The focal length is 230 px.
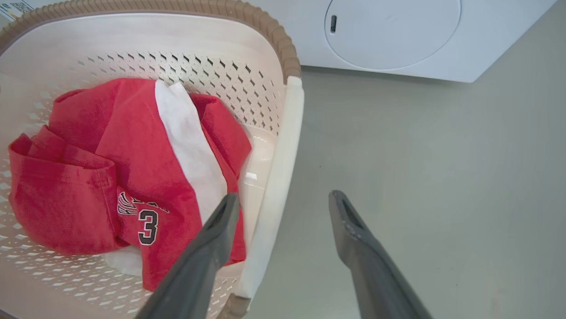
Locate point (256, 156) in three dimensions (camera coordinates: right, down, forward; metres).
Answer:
(-0.028, -0.003, 0.232)

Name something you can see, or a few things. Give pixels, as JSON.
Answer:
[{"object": "basket wall", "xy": [125, 41]}]

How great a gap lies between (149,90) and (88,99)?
58 mm

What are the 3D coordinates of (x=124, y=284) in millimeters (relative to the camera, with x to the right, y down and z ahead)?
(-153, 121, 208)

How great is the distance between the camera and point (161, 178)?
192 millimetres

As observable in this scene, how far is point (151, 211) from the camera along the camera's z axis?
0.608 ft

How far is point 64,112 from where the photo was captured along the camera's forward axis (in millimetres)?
188

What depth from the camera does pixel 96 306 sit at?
0.181 m

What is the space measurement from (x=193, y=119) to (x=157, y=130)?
0.032 metres

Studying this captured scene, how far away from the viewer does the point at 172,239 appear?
19.1cm

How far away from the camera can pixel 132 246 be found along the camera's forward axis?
210mm

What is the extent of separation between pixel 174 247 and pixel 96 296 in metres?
0.086

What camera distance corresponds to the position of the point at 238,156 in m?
0.221

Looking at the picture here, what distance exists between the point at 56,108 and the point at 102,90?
45 millimetres

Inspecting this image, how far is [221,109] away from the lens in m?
0.206
